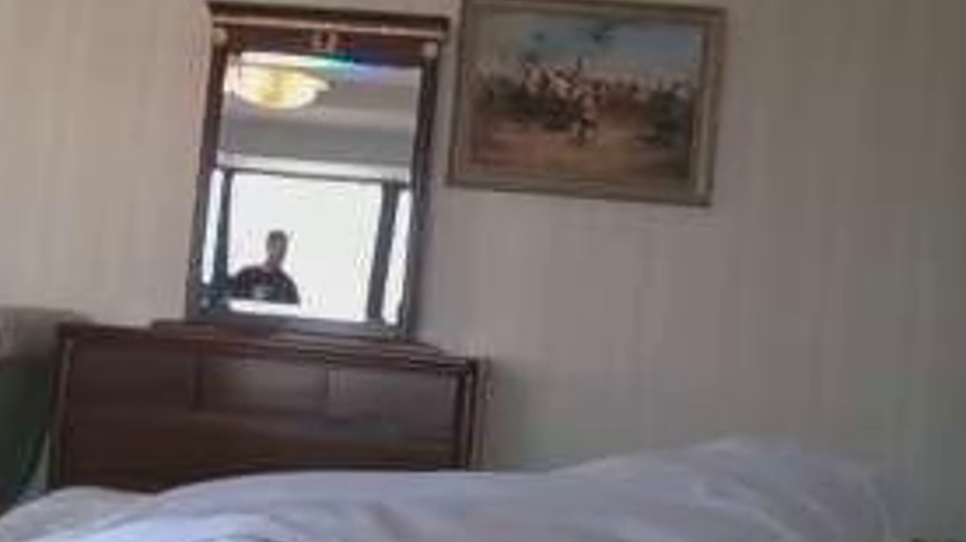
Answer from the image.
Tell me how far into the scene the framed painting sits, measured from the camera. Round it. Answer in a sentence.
I'd say 4.2 metres.
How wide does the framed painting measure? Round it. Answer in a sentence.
I'd say 0.8 metres.
